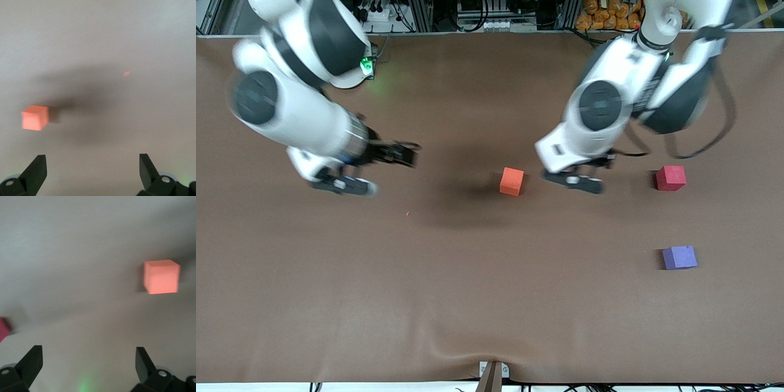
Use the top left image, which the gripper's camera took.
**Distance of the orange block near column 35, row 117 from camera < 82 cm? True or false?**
True.

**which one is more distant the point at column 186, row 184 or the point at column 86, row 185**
The point at column 86, row 185.

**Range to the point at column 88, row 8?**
43.6 cm.

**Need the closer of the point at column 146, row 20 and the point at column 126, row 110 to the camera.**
The point at column 146, row 20.

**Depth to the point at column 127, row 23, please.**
42.9 cm.

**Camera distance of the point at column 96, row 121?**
55.1 cm.

